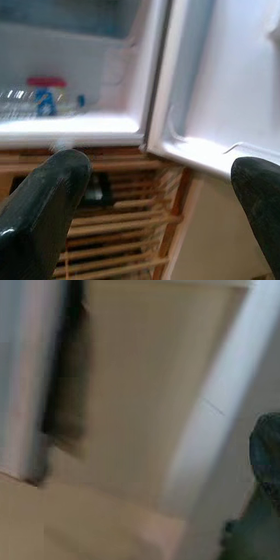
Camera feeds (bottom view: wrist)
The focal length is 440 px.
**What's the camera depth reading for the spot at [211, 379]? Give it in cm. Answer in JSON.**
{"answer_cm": 72.9}

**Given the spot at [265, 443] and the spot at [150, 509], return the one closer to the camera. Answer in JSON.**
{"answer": "spot at [265, 443]"}

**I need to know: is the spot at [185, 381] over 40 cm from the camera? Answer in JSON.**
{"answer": true}

